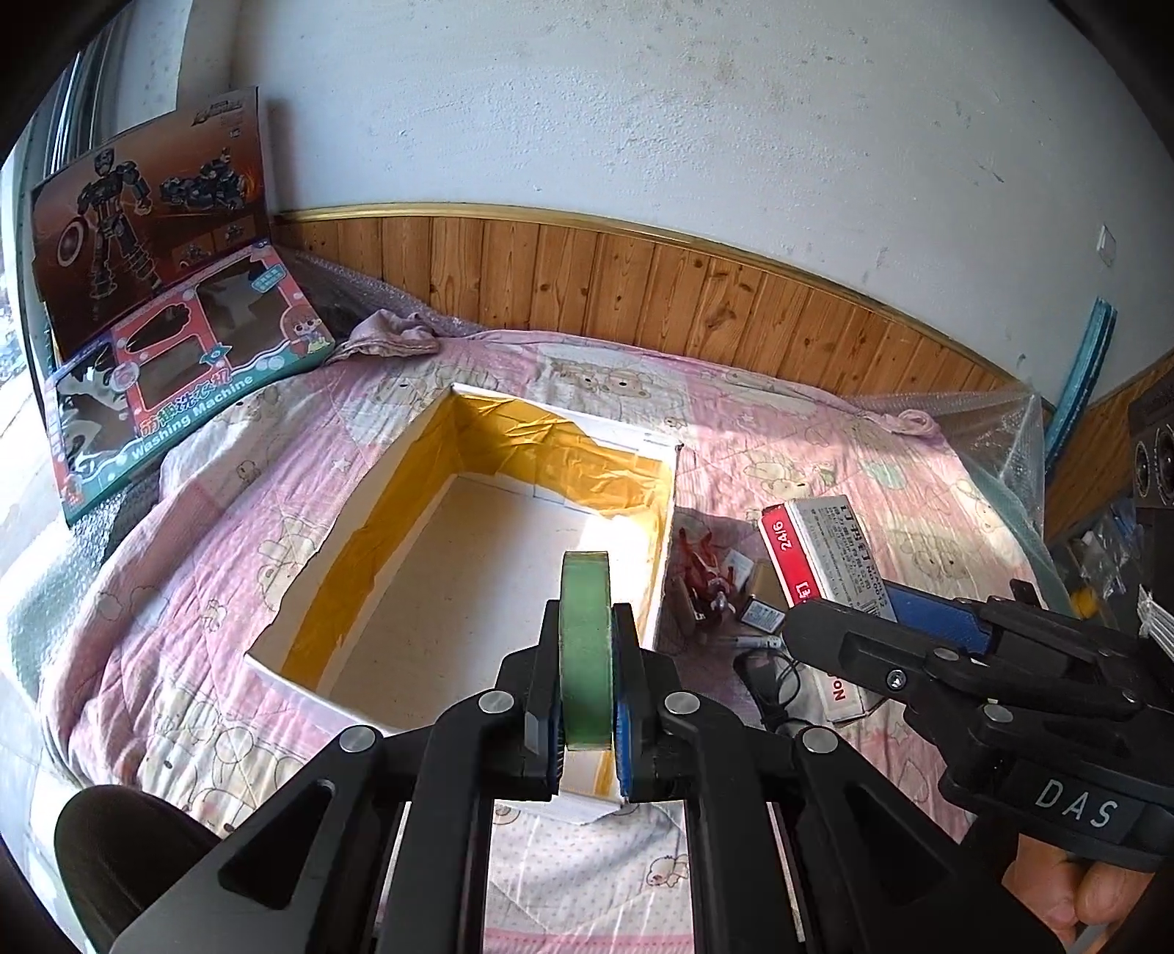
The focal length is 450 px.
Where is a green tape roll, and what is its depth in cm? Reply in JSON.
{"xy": [585, 601], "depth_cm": 9.3}
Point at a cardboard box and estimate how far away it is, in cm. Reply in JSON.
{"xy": [434, 574], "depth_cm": 39.4}
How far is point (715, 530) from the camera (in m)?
0.492
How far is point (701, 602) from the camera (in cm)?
39.6
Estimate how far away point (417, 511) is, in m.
0.410
